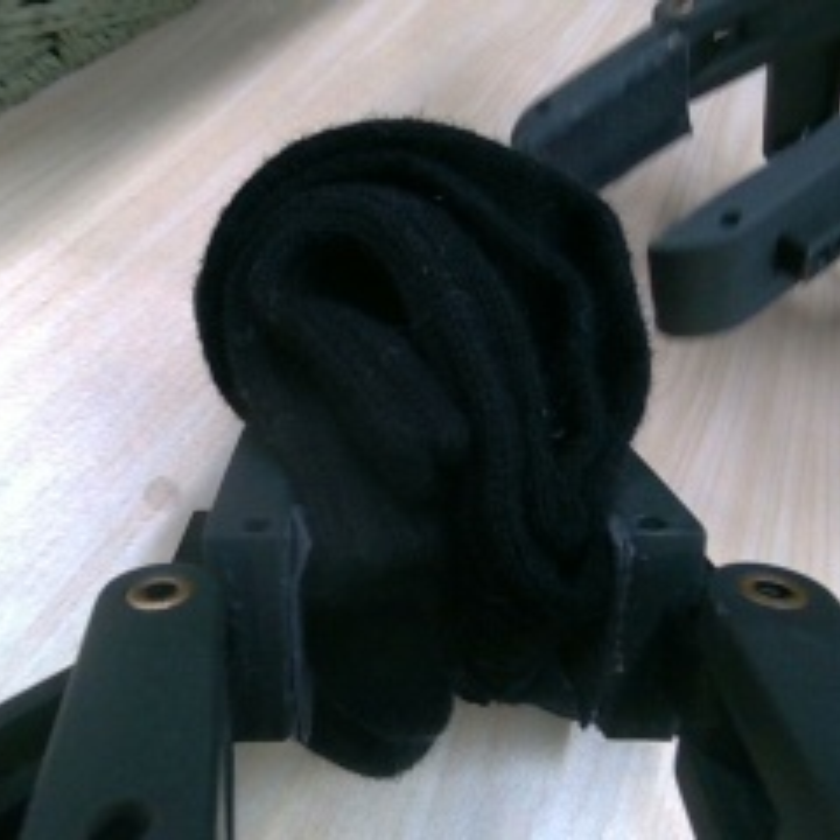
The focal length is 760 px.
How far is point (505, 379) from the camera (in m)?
0.068
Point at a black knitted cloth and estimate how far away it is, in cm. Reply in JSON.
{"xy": [425, 341], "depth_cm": 6.9}
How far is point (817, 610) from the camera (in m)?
0.061
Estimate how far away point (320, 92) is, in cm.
20.4
